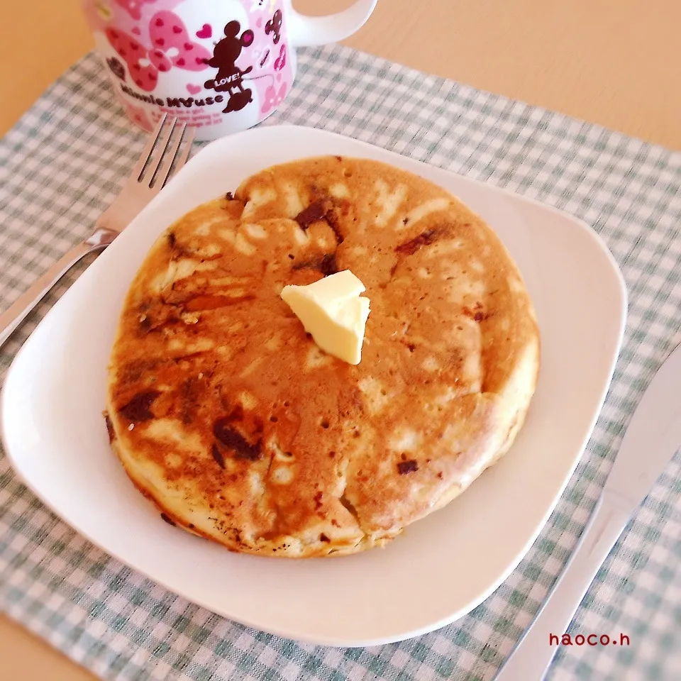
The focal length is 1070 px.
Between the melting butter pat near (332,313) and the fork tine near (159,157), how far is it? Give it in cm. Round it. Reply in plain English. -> From the fork tine near (159,157) to the melting butter pat near (332,313) it is 15 cm.
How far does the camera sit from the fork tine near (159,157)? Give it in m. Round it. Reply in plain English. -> The range from the camera to the fork tine near (159,157) is 0.49 m.
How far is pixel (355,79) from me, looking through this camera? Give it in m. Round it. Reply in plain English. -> Seen from the camera, pixel (355,79) lies at a depth of 0.54 m.
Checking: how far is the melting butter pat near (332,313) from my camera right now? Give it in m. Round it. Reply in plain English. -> The distance between the lens and the melting butter pat near (332,313) is 0.38 m.
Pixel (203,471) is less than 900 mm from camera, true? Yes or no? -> yes
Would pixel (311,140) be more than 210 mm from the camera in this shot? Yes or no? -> yes
